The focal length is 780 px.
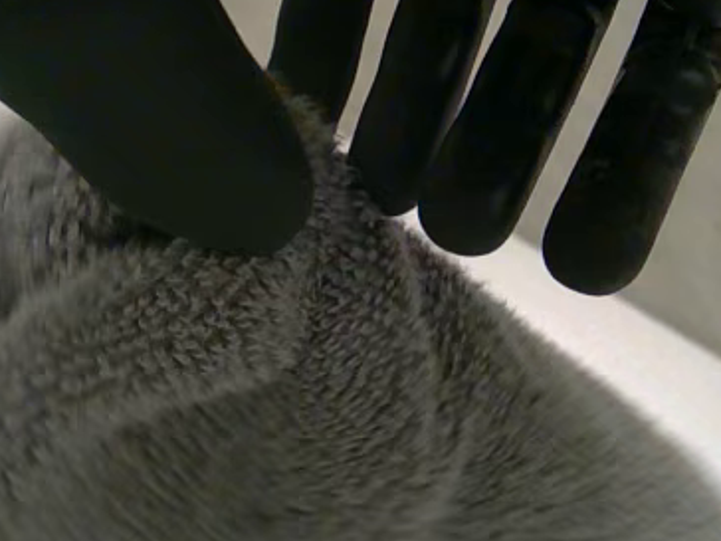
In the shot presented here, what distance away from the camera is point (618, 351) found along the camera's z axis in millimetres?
552

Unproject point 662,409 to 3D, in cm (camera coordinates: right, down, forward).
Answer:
(19.2, 8.8, 49.5)

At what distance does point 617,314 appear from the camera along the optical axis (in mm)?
619

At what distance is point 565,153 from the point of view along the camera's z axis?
67.5cm

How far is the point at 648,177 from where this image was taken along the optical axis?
11.8 cm

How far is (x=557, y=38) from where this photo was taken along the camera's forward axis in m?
0.128

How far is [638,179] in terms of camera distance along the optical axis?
118 mm

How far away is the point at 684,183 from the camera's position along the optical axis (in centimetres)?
61.8

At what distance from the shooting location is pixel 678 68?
0.117m

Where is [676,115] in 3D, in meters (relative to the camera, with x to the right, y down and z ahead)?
(0.047, -0.023, 0.117)

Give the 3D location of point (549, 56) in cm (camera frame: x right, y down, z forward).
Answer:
(3.1, -3.5, 12.8)

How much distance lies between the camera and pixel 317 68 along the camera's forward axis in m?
0.151
